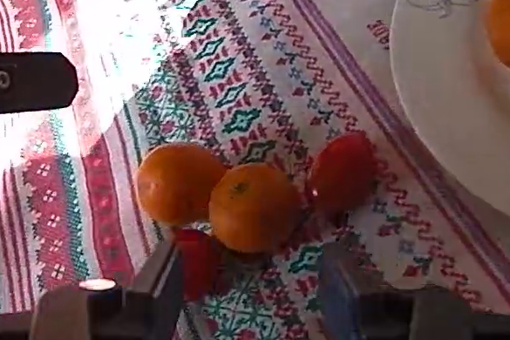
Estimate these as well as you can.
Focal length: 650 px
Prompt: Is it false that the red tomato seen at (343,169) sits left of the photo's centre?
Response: yes

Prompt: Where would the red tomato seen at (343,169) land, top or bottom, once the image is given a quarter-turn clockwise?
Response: bottom

